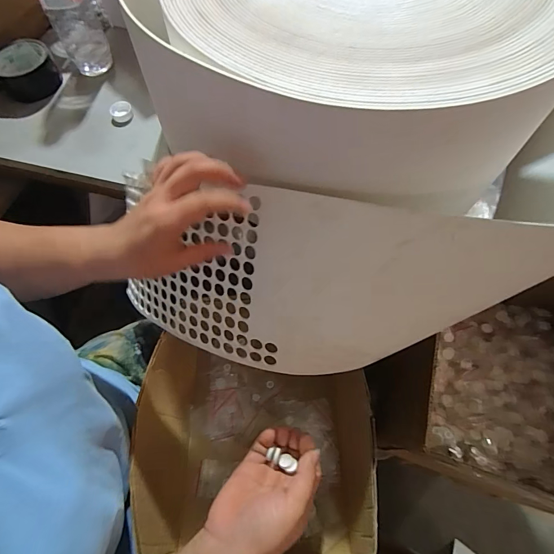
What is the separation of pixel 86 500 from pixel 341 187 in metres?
0.328

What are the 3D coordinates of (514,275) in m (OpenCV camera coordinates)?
(0.218, -0.003, 0.344)

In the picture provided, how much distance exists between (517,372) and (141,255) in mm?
567

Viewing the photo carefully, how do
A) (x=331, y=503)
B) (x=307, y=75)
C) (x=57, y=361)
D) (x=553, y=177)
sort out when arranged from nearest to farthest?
(x=307, y=75) → (x=57, y=361) → (x=331, y=503) → (x=553, y=177)

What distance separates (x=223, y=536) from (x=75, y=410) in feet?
0.527

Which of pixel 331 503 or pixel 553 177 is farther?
pixel 553 177

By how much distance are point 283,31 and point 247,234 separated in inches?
6.97

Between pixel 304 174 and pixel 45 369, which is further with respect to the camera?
pixel 304 174

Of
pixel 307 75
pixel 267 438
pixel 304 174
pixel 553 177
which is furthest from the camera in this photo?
pixel 553 177

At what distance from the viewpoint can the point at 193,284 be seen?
16.05 inches

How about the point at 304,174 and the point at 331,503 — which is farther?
the point at 331,503

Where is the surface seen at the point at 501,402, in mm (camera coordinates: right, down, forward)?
(321, 178, 542)

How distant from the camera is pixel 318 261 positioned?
34.2 centimetres

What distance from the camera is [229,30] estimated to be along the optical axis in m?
0.291

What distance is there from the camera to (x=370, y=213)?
0.312m

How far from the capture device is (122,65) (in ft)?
1.988

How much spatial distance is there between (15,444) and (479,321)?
0.664 m

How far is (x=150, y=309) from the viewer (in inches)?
18.51

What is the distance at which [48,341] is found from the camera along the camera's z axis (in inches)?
11.73

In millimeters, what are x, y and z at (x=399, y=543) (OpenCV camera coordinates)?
(302, 661, 947)

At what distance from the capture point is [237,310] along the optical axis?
39.2 centimetres

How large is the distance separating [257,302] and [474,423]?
0.371 meters

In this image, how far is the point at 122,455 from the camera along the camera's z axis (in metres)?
0.375
